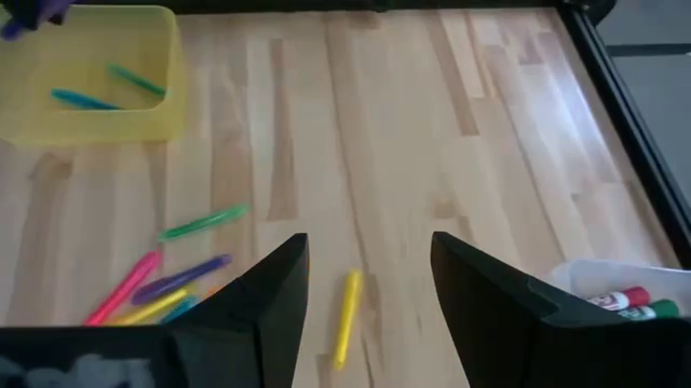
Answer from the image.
The sideways and vertical offset from the gripper's axis to the yellow marker at (347,314) is 1 cm to the left and 16 cm down.
The remaining forward travel before the fingers are even with the yellow marker at (347,314) is 17 cm.
